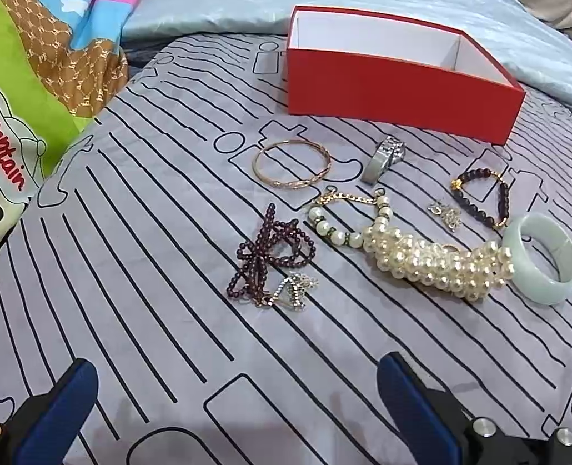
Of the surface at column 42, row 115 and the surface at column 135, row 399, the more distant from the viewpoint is the surface at column 42, row 115.
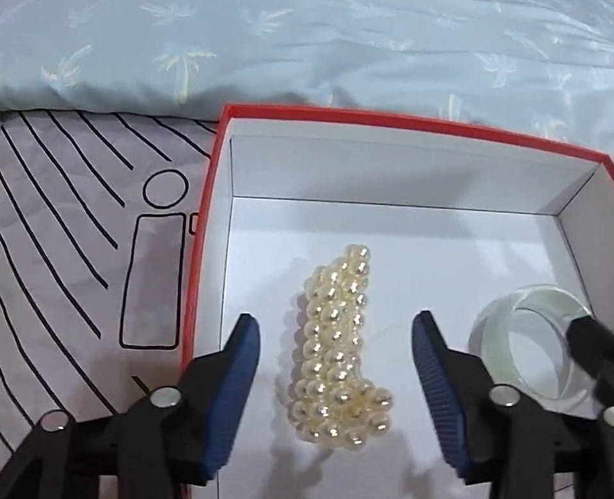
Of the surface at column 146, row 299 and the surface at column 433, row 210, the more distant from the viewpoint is the surface at column 433, row 210.
